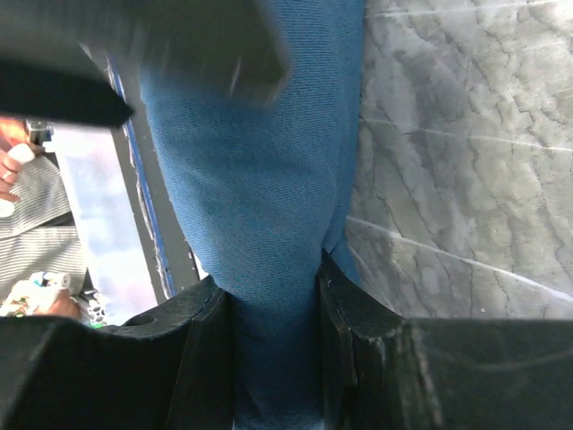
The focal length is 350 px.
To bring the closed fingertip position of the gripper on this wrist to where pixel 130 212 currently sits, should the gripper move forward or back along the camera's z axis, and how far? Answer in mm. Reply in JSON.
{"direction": "forward", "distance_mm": 234}

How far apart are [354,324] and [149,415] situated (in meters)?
0.04

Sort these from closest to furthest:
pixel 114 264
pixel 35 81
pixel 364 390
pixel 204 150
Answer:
pixel 364 390 < pixel 204 150 < pixel 35 81 < pixel 114 264

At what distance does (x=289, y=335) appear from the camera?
10.0cm

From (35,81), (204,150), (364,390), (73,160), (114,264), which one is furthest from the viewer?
(73,160)

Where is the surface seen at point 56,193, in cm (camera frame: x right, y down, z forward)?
(-57.8, -4.9, 84.9)

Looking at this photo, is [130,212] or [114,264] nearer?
[130,212]

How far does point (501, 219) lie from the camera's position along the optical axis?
10.5cm

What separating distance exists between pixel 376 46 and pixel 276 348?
0.11 m

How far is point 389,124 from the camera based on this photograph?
0.416 ft

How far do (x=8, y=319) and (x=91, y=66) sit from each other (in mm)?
129

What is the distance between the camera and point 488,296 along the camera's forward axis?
0.372 feet

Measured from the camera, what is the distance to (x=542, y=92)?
9.1 cm

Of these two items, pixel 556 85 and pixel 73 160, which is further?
pixel 73 160

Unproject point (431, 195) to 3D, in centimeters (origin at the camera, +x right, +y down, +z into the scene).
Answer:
(4.8, -0.6, 12.1)

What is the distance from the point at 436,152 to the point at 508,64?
32 millimetres

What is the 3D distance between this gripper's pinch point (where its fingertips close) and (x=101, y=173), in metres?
0.39

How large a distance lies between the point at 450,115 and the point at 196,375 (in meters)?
0.10

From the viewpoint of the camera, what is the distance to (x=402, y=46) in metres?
0.12

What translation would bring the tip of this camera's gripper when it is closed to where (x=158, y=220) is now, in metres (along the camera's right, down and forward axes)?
(-0.120, -0.011, 0.177)

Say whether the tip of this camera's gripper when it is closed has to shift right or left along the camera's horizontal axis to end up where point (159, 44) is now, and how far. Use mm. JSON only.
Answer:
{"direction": "left", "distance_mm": 17}

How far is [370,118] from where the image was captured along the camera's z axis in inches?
5.20

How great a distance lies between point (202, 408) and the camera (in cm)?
7.4

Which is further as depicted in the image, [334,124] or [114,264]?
[114,264]

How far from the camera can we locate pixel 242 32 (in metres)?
0.07

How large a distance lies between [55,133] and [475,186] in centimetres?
75.5

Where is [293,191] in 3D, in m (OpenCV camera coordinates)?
(0.000, -0.006, 0.098)
